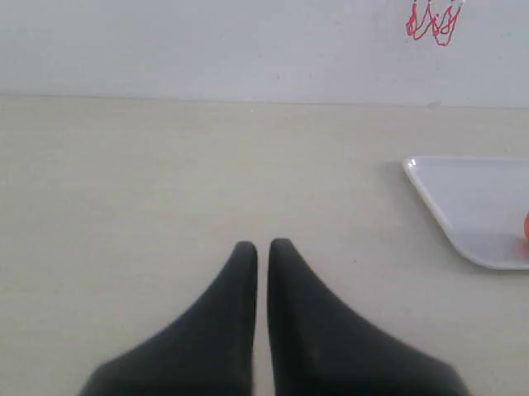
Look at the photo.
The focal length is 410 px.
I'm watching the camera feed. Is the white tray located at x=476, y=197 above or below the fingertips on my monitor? above
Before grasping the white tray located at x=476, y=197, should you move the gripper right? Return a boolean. true
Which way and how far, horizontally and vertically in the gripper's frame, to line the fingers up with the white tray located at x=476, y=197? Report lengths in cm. right: 24 centimetres / down: 11 centimetres
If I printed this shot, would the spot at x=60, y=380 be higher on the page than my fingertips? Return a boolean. false
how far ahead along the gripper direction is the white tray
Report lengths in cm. 34 centimetres
